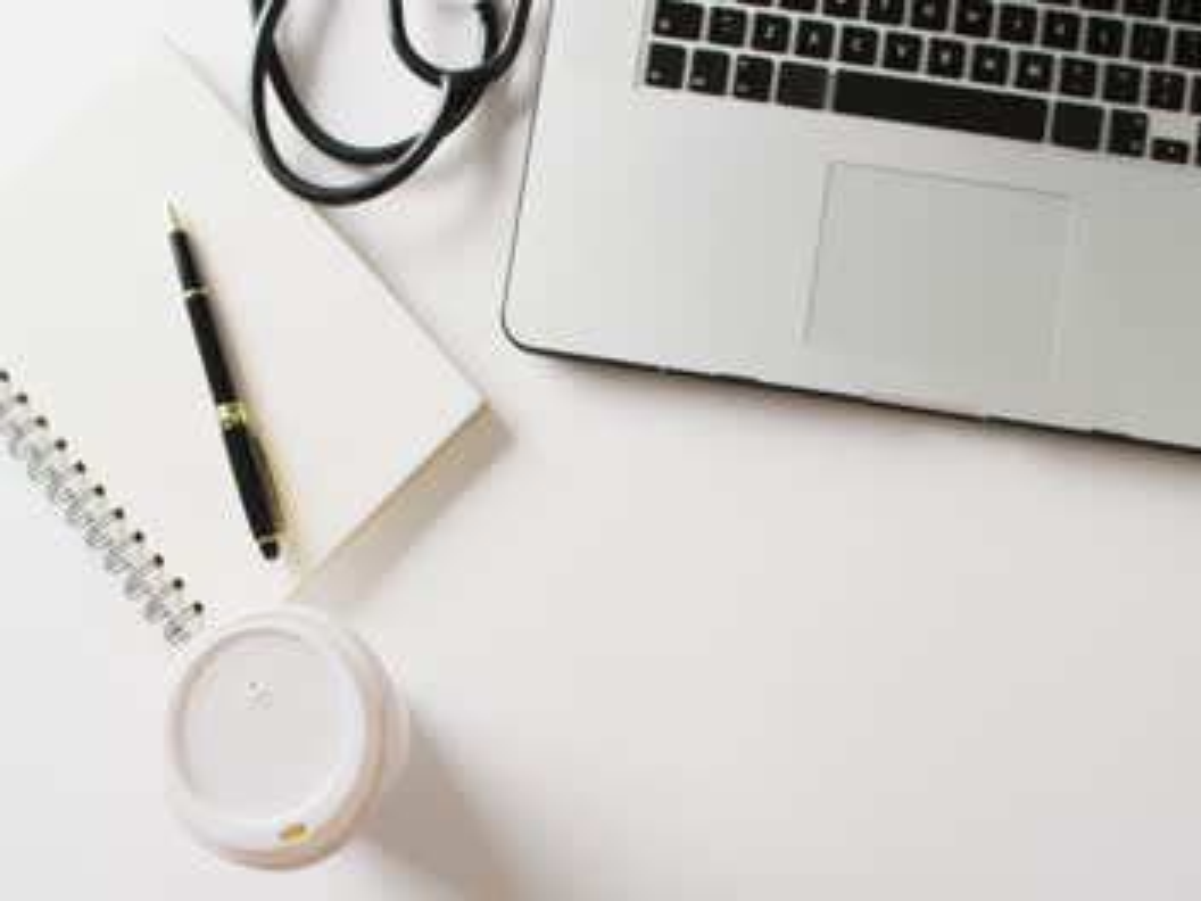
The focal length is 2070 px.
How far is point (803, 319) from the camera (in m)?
0.844
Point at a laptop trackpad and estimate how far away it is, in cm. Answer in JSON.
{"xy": [939, 274], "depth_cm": 84.8}
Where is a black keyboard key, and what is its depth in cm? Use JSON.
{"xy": [939, 107], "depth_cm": 85.6}
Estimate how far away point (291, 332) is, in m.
0.861
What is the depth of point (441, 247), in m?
0.873
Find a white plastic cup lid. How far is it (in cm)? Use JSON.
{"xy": [281, 738], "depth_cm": 76.4}
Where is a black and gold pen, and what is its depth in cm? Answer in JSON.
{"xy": [230, 404], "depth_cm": 85.0}
